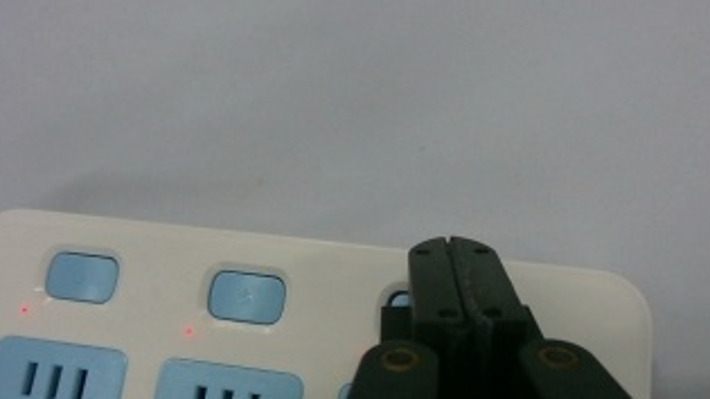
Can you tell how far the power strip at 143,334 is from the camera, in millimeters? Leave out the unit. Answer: 114
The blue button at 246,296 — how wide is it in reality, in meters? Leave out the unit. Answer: 0.011
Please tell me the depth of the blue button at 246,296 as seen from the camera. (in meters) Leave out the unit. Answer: 0.114
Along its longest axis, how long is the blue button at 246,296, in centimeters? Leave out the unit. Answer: 1.7
